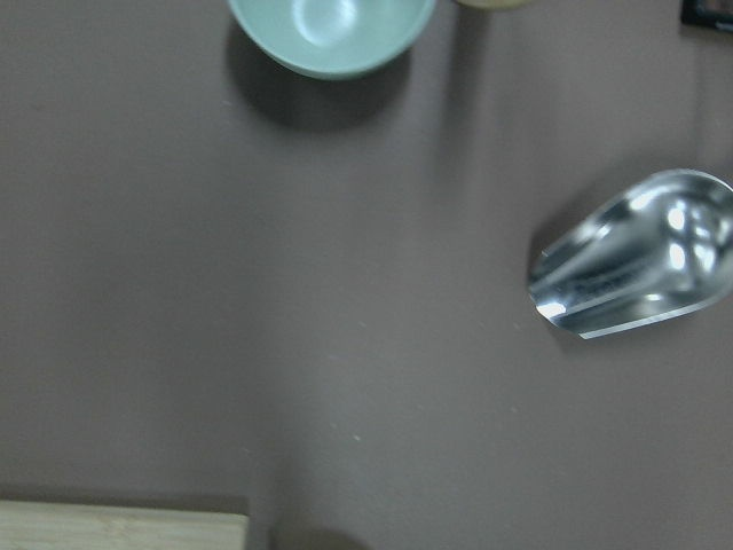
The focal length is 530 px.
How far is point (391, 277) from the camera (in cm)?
39.3
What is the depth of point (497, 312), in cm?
39.9
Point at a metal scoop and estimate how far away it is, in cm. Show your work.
Position in the image: (647, 260)
Opposite edges: (618, 196), (654, 323)
Size in pixels = √((654 − 618)² + (323 − 196)²) = 132 px
Actual size ≈ 9.7 cm
Distance = focal length × actual size ÷ size in pixels = 530 × 9.7 ÷ 132 = 38.9 cm
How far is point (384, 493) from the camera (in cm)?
38.8
